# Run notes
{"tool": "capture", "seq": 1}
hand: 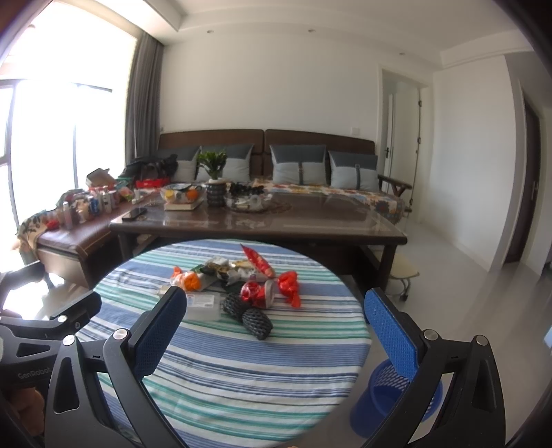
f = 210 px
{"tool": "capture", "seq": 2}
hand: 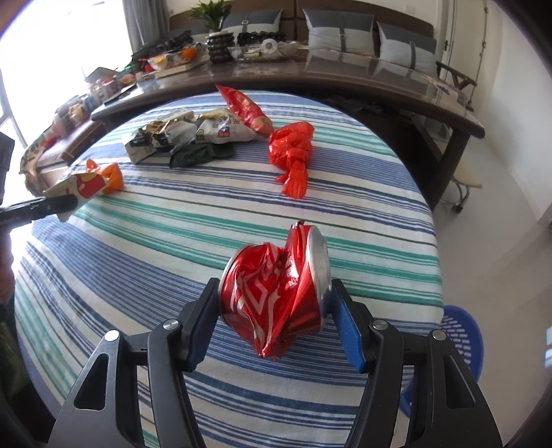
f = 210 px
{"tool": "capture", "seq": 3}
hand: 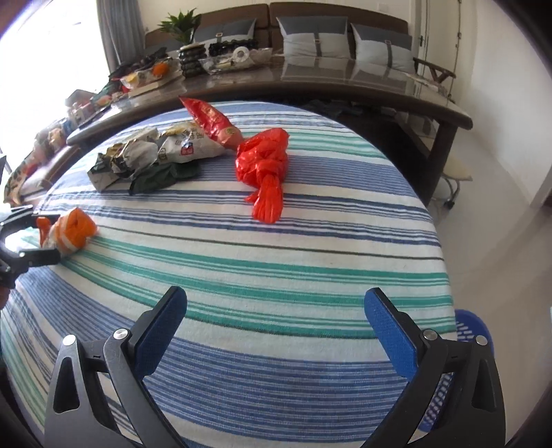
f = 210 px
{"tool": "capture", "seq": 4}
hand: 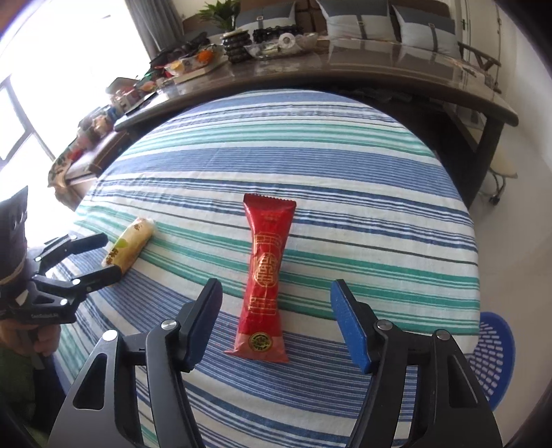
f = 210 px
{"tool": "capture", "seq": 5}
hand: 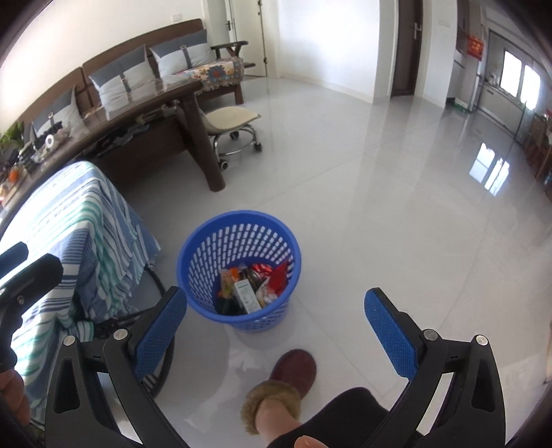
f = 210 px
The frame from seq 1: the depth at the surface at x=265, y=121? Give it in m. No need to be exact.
2.18
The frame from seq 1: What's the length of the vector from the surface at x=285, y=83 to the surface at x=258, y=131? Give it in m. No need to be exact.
0.68
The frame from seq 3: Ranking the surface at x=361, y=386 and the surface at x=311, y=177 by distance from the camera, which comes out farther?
surface at x=311, y=177
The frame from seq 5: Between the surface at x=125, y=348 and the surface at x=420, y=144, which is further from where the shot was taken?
surface at x=420, y=144
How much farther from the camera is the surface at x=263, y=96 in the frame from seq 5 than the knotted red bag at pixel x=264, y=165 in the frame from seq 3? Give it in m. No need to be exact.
1.60
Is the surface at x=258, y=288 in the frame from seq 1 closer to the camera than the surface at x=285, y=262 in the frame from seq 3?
no
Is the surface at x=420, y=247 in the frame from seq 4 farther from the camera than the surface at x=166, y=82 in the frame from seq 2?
no
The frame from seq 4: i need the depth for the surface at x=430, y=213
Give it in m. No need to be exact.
0.16
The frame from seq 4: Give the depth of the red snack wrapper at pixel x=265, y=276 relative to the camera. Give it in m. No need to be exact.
0.13
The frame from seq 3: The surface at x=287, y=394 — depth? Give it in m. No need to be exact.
0.09
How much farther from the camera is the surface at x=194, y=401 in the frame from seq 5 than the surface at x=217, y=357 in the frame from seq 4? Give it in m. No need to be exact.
0.29
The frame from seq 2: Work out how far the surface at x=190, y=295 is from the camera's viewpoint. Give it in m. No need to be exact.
0.15
